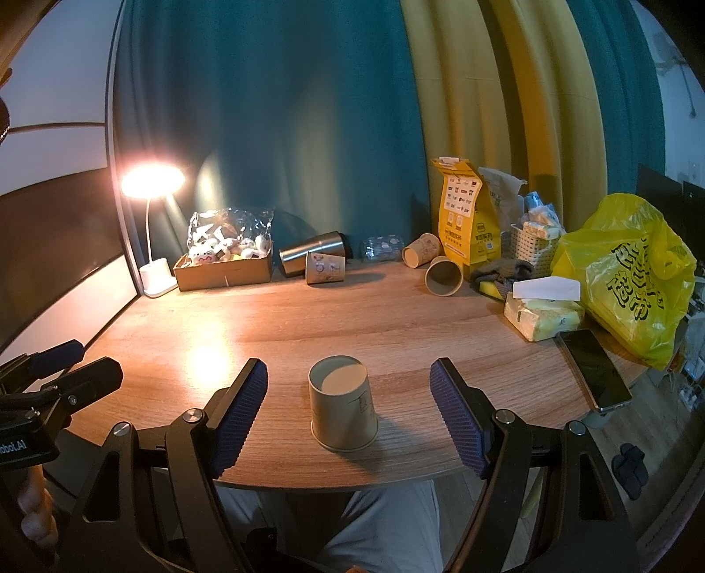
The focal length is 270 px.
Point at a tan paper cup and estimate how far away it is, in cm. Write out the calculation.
Location: (343, 422)
Opposite edges: (310, 405), (372, 401)
Apparent size = sqrt((372 - 310)^2 + (405 - 401)^2) = 62 px
Physical size: about 5.5 cm
Distance from the camera = focal length * physical size / apparent size = 270 * 5.5 / 62 = 24.0 cm
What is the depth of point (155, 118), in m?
0.470
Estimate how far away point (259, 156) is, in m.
0.599
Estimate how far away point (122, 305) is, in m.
0.530
